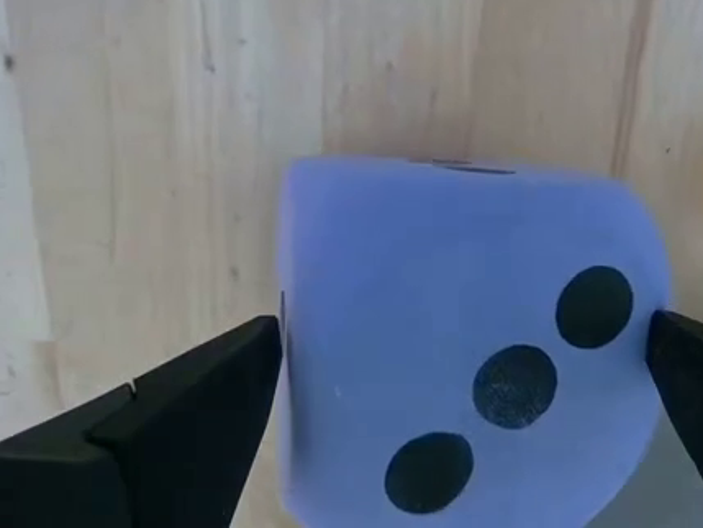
Aligning with the soft purple die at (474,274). Lateral correction? Vertical correction? A rough figure will do.
Answer:
2 millimetres to the right / 16 millimetres up.
